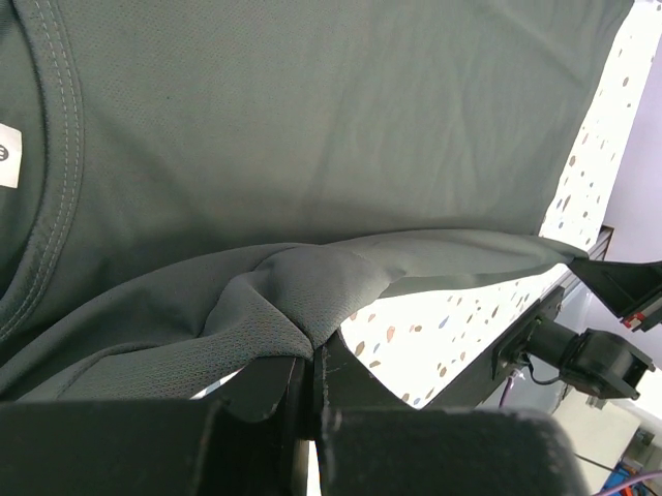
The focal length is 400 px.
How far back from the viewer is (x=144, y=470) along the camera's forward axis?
0.098 ft

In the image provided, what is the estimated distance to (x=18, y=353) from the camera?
16.0 cm

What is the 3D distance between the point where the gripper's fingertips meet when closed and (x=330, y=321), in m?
0.028

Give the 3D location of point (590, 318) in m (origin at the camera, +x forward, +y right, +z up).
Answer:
(0.863, 0.546, -0.146)

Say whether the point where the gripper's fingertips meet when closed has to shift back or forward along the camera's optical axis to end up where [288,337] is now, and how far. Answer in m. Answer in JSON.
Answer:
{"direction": "back", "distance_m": 0.040}

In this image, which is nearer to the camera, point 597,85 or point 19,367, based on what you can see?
point 19,367

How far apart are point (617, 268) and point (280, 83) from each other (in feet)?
1.377

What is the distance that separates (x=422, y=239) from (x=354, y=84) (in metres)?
0.133

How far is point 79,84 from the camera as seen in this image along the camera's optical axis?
152 millimetres

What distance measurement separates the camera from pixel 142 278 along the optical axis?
183 mm

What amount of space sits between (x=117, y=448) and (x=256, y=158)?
0.641 ft

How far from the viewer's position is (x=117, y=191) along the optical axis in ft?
0.574

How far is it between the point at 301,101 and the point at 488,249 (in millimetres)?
237

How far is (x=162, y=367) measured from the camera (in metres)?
0.107

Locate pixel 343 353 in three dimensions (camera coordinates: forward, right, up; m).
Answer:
(0.100, 0.002, -0.025)

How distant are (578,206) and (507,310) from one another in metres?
0.196

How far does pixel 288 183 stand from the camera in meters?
0.234

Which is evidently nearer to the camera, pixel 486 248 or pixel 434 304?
pixel 486 248

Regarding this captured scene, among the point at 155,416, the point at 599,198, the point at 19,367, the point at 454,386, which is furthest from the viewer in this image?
the point at 599,198

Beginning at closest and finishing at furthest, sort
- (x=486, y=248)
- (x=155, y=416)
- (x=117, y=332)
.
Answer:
1. (x=155, y=416)
2. (x=117, y=332)
3. (x=486, y=248)

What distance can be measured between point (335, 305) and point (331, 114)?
0.144 meters

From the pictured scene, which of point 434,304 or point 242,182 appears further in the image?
point 434,304

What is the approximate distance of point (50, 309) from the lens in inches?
6.88

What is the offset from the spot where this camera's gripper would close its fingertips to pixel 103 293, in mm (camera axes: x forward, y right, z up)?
(26, -94, 6)

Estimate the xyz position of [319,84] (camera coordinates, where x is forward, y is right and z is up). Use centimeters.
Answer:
(22.1, -1.0, 9.2)

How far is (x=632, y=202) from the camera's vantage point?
70.0 centimetres

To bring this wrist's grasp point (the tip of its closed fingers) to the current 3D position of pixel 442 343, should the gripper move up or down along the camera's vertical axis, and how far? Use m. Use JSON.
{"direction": "down", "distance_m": 0.081}
